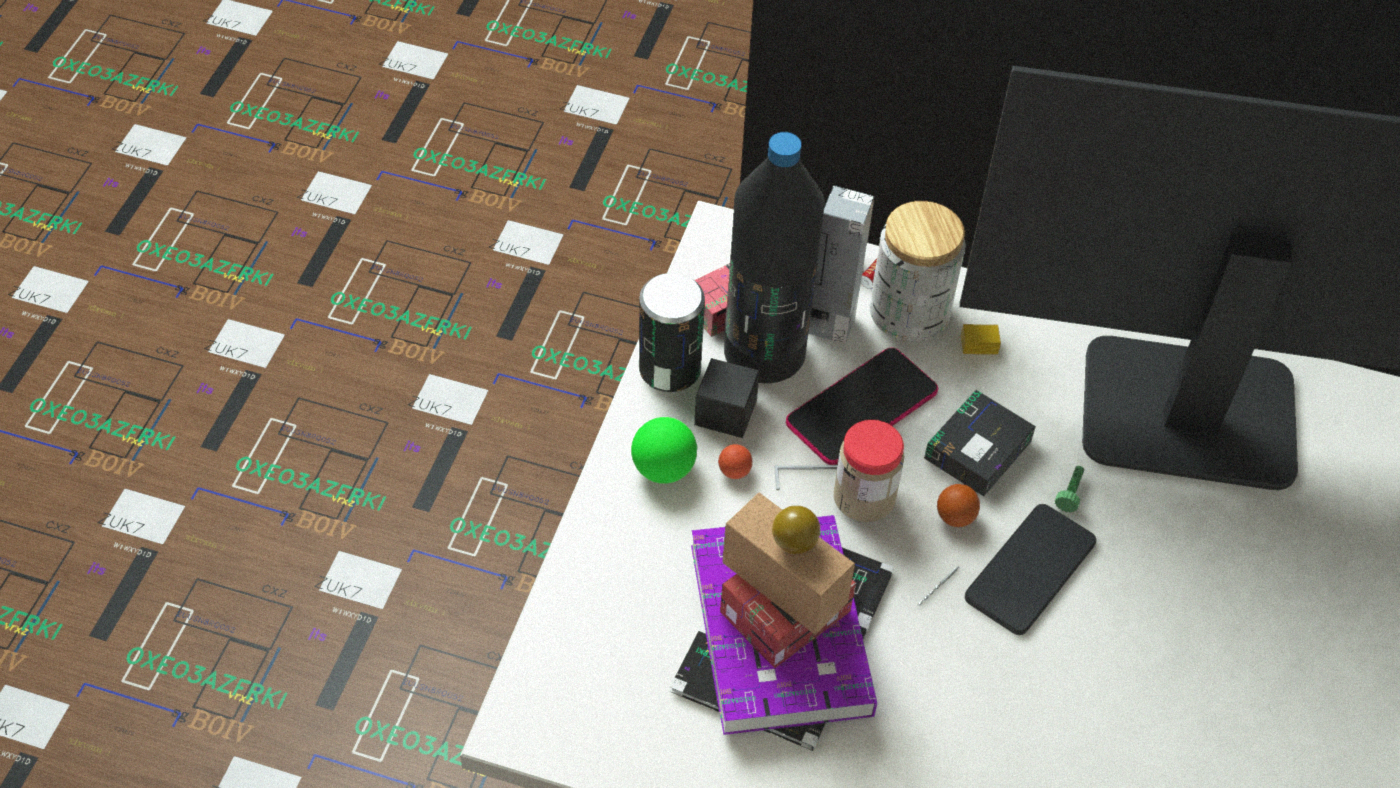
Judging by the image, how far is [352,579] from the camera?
109.48 inches

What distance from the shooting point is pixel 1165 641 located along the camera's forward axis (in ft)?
5.87

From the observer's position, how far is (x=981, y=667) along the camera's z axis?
5.788ft

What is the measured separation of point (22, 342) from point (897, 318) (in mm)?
1687

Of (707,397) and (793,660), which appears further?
(707,397)

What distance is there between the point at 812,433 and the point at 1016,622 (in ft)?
0.95

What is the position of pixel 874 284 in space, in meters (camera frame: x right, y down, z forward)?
(0.186, -0.117, 1.981)

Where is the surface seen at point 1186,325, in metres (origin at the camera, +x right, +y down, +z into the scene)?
(0.482, -0.068, 1.843)

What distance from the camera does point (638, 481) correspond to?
188.0 centimetres

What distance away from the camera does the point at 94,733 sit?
2615 mm

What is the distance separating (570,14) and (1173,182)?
205.1cm

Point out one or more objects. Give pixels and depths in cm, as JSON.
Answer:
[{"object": "ball", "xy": [958, 505], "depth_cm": 182.8}]

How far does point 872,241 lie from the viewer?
2435mm

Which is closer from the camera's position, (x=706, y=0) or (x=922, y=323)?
(x=922, y=323)

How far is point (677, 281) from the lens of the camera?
1.88m

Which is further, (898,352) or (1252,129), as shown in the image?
(898,352)

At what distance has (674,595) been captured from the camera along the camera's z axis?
5.908ft
